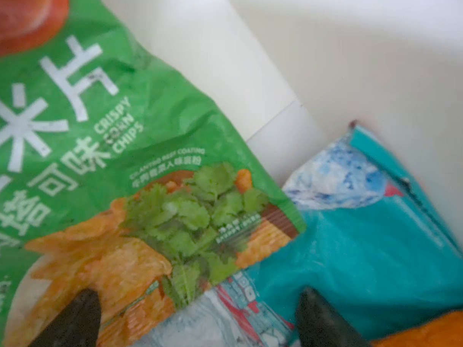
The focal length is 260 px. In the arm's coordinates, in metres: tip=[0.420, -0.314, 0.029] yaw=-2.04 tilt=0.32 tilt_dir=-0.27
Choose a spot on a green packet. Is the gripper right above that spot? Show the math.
Green packet: pixel (42, 170)
Where the gripper would land: (198, 302)
Error right in the picture ≈ -0.037 m
Error up in the picture ≈ 0.052 m
Picture right, in the arm's axes = (cos(yaw), sin(yaw)) = (cos(-2.04), sin(-2.04)) = (-0.452, -0.892)
Picture up, in the arm's axes = (-sin(yaw), cos(yaw)) = (0.892, -0.452)
Move = error right * picture right + error up * picture up = -0.037 * (-0.452, -0.892) + 0.052 * (0.892, -0.452) = (0.063, 0.009) m
Target = tip + move = (0.420, -0.314) + (0.063, 0.009) = (0.483, -0.305) m
Distance to move = sqrt(0.063^2 + 0.009^2) = 0.064 m
Lined up (within 0.02 m)? 0.064 >= 0.02, so no
